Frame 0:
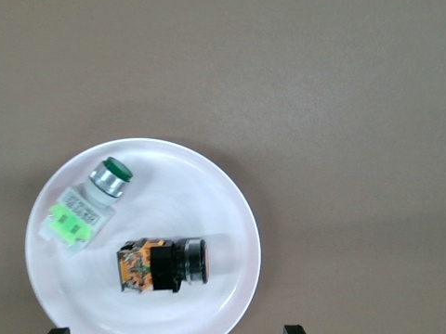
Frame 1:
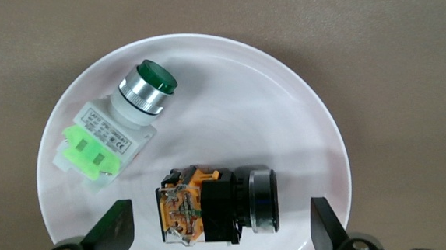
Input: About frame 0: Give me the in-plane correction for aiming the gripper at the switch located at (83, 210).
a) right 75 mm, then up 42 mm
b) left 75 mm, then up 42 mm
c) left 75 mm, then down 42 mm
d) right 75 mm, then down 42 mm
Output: b
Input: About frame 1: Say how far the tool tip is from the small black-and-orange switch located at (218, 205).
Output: 2 mm
